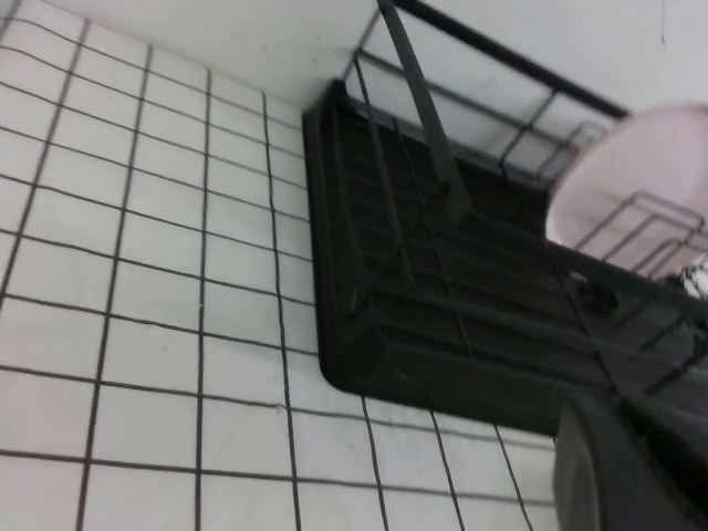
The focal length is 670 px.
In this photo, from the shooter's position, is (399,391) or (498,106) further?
(498,106)

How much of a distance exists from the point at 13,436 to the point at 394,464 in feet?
0.650

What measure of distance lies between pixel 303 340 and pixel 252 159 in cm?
17.3

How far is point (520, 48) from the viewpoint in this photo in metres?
0.570

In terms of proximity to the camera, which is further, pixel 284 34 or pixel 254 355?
pixel 284 34

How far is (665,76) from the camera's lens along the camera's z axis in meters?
0.602

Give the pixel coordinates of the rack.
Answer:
[443,300]

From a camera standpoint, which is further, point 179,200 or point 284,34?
point 284,34

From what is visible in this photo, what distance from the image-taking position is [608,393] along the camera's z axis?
0.476 metres

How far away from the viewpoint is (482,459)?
426 millimetres

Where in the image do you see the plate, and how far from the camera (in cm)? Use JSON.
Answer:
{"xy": [631, 166], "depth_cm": 55.1}

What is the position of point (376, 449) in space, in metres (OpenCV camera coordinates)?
(0.011, 0.103, 0.389)

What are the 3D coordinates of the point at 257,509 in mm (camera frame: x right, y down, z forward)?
(-48, 116, 329)

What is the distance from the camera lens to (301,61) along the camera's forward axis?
574 mm

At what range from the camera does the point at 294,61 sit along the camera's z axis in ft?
1.881

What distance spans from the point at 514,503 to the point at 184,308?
0.760ft

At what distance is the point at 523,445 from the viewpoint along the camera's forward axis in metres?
0.454

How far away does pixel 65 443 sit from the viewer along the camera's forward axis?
1.004 ft

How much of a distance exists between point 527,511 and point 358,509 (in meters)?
0.120
